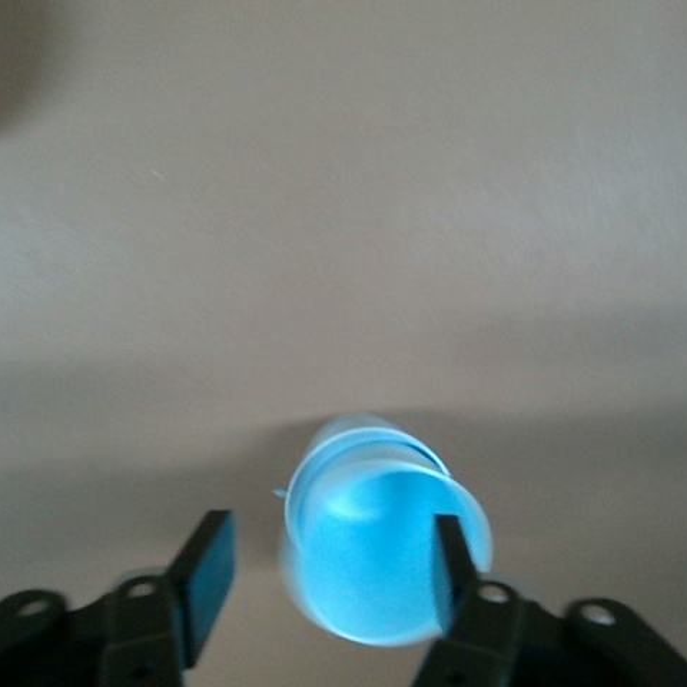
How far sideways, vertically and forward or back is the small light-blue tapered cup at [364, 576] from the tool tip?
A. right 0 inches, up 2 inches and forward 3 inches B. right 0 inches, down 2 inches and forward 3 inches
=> B
